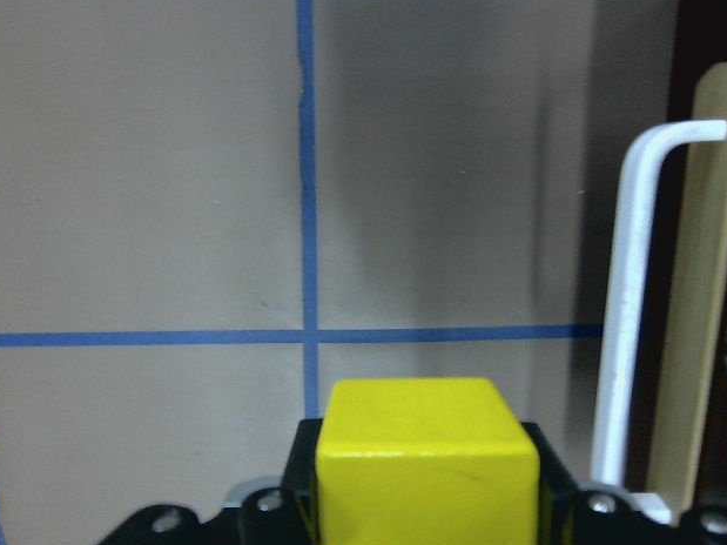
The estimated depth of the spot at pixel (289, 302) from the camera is 38.3 cm.
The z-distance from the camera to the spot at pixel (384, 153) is 36.0 cm.
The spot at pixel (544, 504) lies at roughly 12.4 cm from the camera.
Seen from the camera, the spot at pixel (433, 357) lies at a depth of 39.3 cm.
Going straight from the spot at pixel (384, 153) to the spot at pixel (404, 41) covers 6.9 cm.
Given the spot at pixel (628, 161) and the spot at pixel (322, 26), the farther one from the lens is the spot at pixel (322, 26).
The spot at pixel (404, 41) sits 34.4 cm from the camera.
